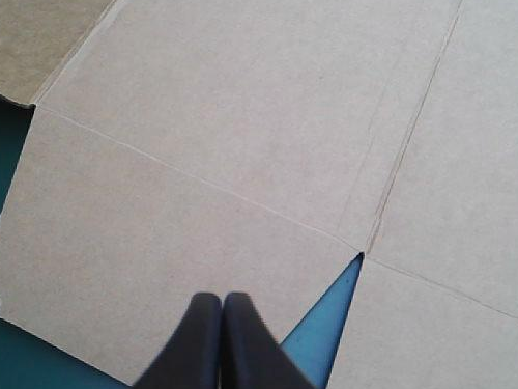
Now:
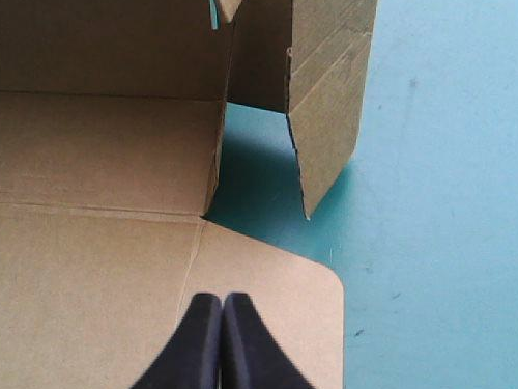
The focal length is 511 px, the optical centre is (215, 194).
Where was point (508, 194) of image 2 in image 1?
out of view
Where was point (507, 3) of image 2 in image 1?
out of view
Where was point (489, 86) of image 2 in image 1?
out of view
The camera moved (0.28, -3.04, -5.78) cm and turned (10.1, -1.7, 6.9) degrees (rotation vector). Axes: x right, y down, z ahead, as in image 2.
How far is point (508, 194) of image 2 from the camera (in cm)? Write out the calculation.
Same point in image 1: out of view, so can't triangulate
Depth by eye ≈ 33.7 cm
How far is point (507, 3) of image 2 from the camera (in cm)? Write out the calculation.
Same point in image 1: out of view, so can't triangulate
Depth by eye ≈ 44.8 cm
